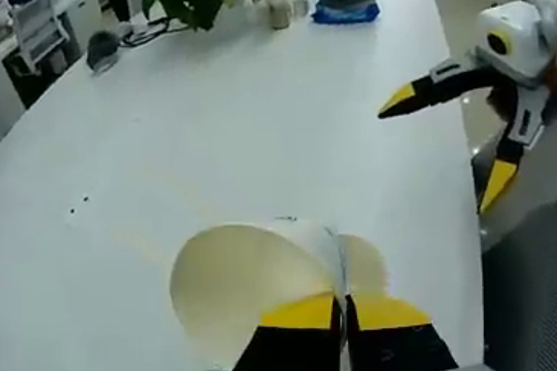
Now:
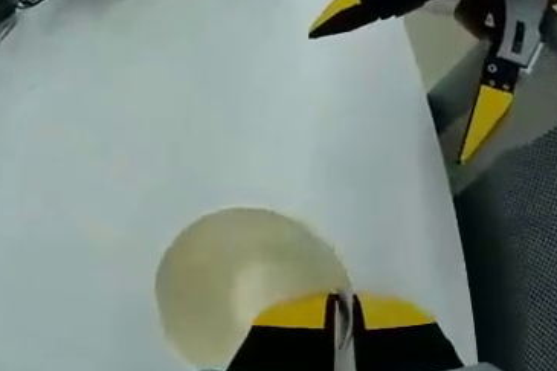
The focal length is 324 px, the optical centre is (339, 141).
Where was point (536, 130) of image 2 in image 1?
[551, 189]
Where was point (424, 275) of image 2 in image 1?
[450, 296]
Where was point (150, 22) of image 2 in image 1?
[249, 82]
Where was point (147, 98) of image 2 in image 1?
[248, 145]
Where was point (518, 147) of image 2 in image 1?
[536, 202]
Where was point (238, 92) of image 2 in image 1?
[323, 149]
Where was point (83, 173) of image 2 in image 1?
[191, 195]
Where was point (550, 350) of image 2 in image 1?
[544, 367]
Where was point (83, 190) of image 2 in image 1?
[190, 207]
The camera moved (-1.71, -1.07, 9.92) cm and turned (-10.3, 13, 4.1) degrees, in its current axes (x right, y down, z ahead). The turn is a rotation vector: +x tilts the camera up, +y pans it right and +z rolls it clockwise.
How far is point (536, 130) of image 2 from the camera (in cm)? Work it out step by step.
Match in image 1: (551, 189)
Lens distortion: too large to triangulate
Depth ≈ 26.4 cm
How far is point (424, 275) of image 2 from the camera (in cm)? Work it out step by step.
Match in image 1: (450, 296)
Lens distortion: too large to triangulate
Depth ≈ 24.3 cm
